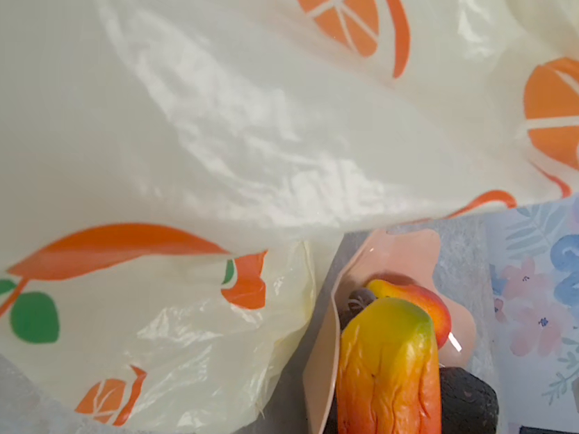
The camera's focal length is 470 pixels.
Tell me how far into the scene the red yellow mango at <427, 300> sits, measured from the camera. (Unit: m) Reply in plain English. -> Depth: 0.331 m.
